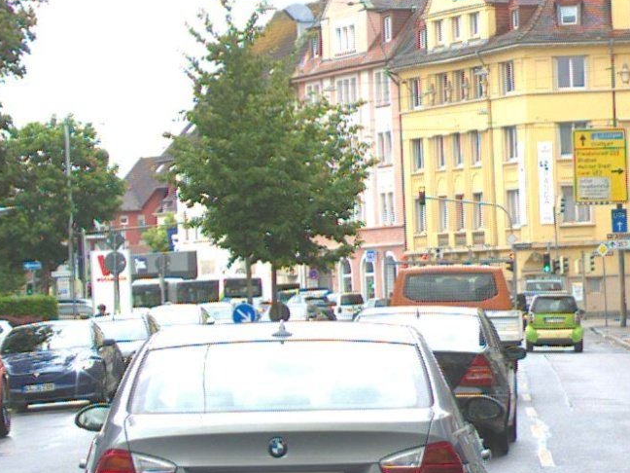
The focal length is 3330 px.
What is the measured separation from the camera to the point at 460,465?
12776 mm

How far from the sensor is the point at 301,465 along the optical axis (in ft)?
41.5

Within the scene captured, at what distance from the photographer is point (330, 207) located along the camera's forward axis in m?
59.6

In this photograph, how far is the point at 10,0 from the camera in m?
62.2

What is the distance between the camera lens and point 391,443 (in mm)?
12681

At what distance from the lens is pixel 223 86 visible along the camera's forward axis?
196 ft
